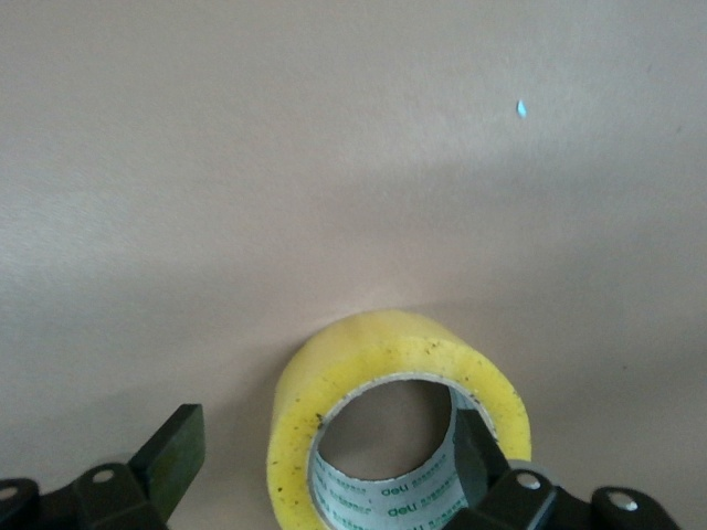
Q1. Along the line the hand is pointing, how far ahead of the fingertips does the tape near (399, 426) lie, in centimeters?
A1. Around 5.3 centimeters.

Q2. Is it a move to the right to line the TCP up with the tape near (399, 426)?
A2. Yes.

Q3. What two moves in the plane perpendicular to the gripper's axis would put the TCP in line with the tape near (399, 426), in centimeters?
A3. 3.2 centimeters right; 2.3 centimeters down.

